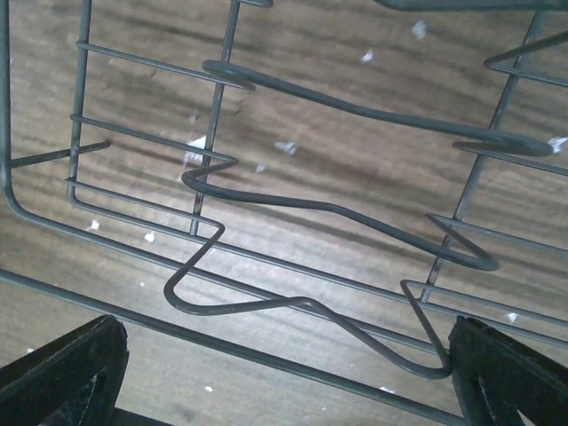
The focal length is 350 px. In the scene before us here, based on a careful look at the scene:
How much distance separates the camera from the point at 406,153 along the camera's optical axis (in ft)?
0.520

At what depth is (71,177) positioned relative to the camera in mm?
184

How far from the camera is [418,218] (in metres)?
0.166

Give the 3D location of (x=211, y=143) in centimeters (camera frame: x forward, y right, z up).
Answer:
(17.1, -3.5, 3.4)

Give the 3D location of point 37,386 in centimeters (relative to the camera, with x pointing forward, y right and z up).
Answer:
(6.3, -4.5, -3.2)

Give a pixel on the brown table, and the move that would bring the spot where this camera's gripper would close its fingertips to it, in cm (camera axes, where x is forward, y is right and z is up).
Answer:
(284, 146), offset (7.1, -0.1, 6.6)

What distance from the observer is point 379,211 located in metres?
0.168

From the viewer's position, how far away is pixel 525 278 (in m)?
0.166

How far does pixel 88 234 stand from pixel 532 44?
0.742 ft

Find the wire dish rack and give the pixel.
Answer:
(329,209)

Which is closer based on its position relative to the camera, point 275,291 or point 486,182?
point 486,182

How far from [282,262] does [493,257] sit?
0.103 m

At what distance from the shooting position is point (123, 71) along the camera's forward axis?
0.548 ft

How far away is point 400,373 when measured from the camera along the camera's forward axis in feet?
0.627

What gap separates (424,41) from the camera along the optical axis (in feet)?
0.475

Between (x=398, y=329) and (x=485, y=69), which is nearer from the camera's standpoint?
(x=485, y=69)

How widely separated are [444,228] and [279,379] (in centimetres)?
12.7

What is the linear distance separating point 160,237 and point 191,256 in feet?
0.065
